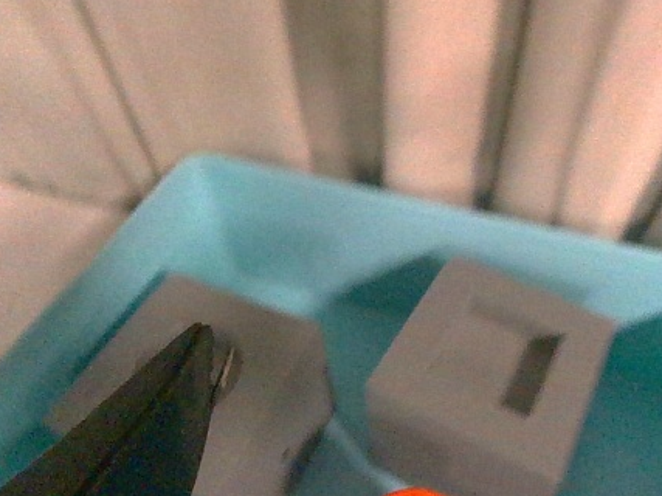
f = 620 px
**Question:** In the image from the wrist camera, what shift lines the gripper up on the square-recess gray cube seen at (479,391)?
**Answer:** right by 3 cm and down by 14 cm

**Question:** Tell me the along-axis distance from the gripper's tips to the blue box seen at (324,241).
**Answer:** 23 cm

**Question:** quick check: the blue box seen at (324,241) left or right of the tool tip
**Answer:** left

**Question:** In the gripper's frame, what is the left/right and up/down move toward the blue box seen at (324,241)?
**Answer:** left by 5 cm and down by 14 cm

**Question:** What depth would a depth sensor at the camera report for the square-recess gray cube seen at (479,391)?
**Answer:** 27 cm

